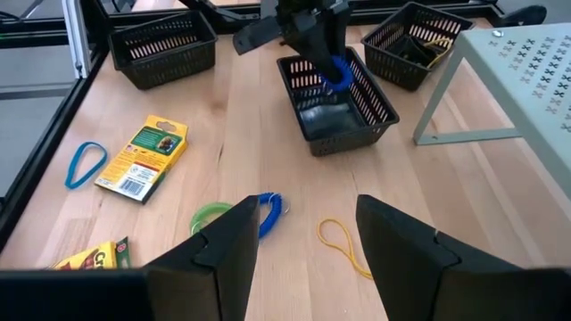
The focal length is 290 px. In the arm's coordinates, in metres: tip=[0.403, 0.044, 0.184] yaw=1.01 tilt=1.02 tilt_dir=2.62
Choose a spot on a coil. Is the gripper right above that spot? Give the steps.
Coil: pixel (346, 76)
Spot straight below the gripper: (308, 310)
Error right in the picture ≈ 0.056 m
Error up in the picture ≈ 0.236 m
Picture right, in the arm's axes = (cos(yaw), sin(yaw)) = (cos(1.01), sin(1.01)) = (0.532, 0.847)
Picture up, in the arm's axes = (-sin(yaw), cos(yaw)) = (-0.847, 0.532)
Move = error right · picture right + error up · picture up = 0.056 · (0.532, 0.847) + 0.236 · (-0.847, 0.532) = (-0.170, 0.173) m
Target = tip + move = (0.403, 0.044) + (-0.170, 0.173) = (0.233, 0.217) m
Length of the move = √((-0.170)² + 0.173²) = 0.243 m
Lined up (within 0.02 m)? 0.243 ≥ 0.02, so no
